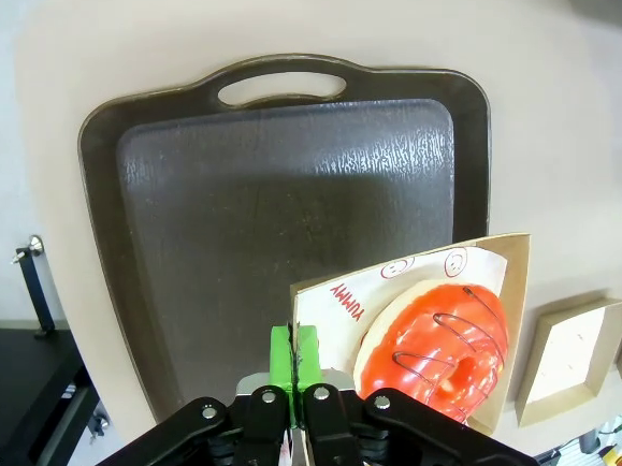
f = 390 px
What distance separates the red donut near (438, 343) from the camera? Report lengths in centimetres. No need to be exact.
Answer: 17 centimetres
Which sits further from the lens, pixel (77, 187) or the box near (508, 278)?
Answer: pixel (77, 187)
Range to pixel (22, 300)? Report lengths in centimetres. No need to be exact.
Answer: 114 centimetres
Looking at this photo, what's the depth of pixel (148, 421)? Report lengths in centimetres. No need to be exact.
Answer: 34 centimetres
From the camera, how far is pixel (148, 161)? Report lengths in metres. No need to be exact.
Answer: 0.26 metres
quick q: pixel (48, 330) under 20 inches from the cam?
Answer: nope
